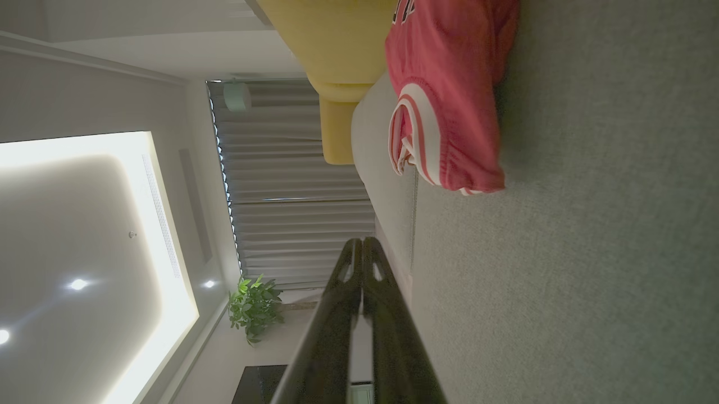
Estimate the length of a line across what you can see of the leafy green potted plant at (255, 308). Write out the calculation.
Real span ≈ 77.7 cm
Edge pixels: (253, 280), (258, 341)
Span in pixels = √((258 − 253)² + (341 − 280)²) = 61 px
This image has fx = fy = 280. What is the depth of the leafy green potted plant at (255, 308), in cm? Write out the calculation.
Distance = focal length × real span ÷ span in pixels = 280 × 77.7 ÷ 61 = 356.7 cm
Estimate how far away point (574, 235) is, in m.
0.13
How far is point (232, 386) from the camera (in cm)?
283.2
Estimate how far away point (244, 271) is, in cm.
423.3
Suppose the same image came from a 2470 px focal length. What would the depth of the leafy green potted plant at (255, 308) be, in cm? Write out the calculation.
Distance = focal length × real span ÷ span in pixels = 2470 × 77.7 ÷ 61 = 3146.2 cm
